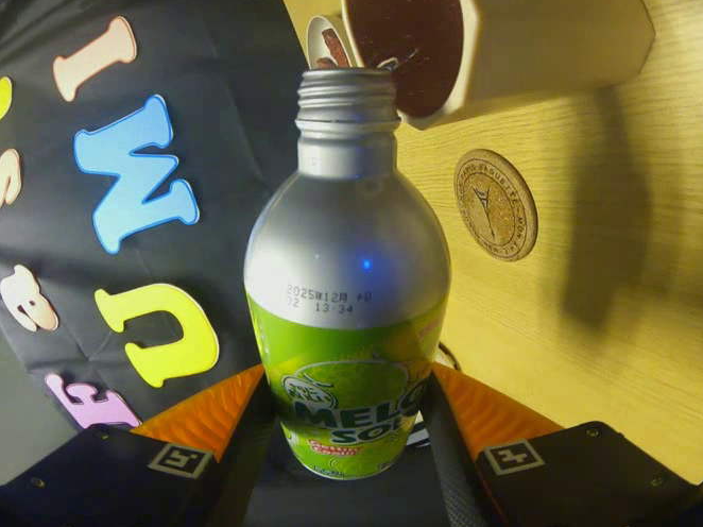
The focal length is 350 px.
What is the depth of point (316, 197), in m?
0.090
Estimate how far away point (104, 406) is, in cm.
72.7
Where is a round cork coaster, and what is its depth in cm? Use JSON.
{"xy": [496, 204], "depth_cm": 25.9}
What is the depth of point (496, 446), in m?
0.069
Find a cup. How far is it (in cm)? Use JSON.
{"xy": [511, 23], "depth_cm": 7.1}
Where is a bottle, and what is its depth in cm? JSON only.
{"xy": [345, 257], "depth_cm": 8.5}
